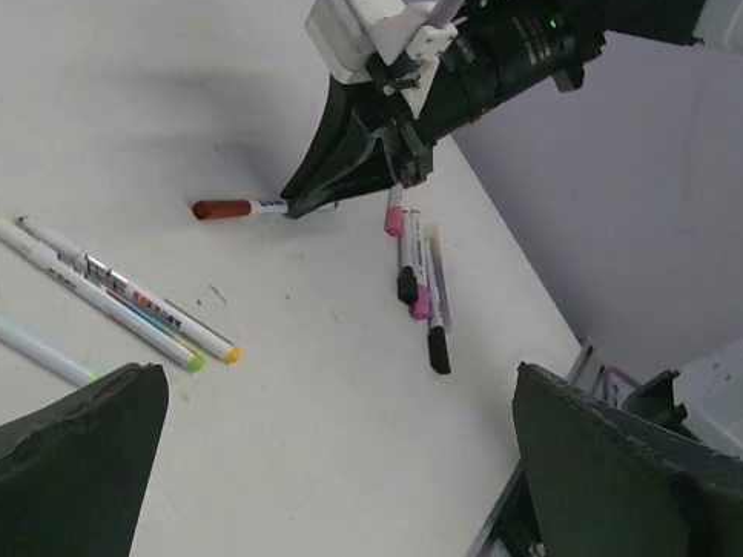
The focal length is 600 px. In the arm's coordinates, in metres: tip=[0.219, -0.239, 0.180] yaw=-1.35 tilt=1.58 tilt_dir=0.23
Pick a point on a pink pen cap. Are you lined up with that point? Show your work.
Pink pen cap: at (393, 210)
Where the gripper would land if lowered vertically: (70, 538)
Error right in the image ≈ 0.189 m
Error up in the image ≈ 0.334 m
Image right, in the arm's axes = (cos(yaw), sin(yaw)) = (cos(-1.35), sin(-1.35)) = (0.219, -0.976)
Image up, in the arm's axes = (-sin(yaw), cos(yaw)) = (0.976, 0.219)
Move = error right × image right + error up × image up = 0.189 × (0.219, -0.976) + 0.334 × (0.976, 0.219) = (0.367, -0.111) m
Goal = tip + move = (0.219, -0.239) + (0.367, -0.111) = (0.586, -0.350) m
Length of the move = √(0.367² + (-0.111)²) = 0.383 m
Lined up (within 0.02 m)? 0.383 ≥ 0.02, so no
